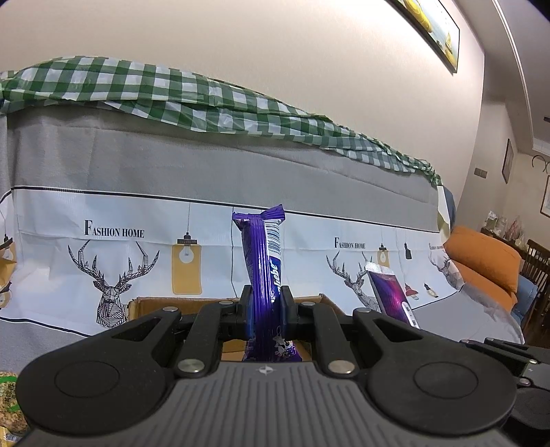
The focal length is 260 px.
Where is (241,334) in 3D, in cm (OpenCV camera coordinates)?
(-1.1, 4.3, 10.0)

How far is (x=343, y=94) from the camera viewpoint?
0.788m

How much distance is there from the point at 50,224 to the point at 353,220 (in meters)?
0.775

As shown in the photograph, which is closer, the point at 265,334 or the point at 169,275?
the point at 265,334

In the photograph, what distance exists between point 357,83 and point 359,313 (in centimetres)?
96.1

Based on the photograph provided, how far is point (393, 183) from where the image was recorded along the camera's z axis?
840mm

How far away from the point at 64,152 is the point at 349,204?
733 mm

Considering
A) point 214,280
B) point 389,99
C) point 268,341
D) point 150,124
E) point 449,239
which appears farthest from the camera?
point 449,239

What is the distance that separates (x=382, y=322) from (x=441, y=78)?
5.336ft

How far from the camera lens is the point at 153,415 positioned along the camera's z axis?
0.037 m

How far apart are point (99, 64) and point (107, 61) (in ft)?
0.078

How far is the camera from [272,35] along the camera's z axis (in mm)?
611

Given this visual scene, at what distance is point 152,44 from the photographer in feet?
1.573

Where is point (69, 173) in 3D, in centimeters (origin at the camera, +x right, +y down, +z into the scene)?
(-37.6, -10.8, 36.9)

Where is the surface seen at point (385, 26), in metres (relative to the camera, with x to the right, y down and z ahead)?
(0.514, -0.894, 0.758)

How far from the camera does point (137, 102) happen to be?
0.397 metres

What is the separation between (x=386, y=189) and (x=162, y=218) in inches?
28.43

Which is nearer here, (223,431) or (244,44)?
(223,431)

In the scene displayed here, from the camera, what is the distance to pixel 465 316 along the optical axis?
68.2 cm

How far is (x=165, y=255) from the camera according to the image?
48.8 cm

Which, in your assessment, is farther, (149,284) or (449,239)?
(449,239)

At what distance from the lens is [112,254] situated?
43.3 centimetres

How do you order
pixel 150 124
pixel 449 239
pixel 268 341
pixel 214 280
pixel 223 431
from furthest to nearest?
pixel 449 239, pixel 214 280, pixel 150 124, pixel 268 341, pixel 223 431
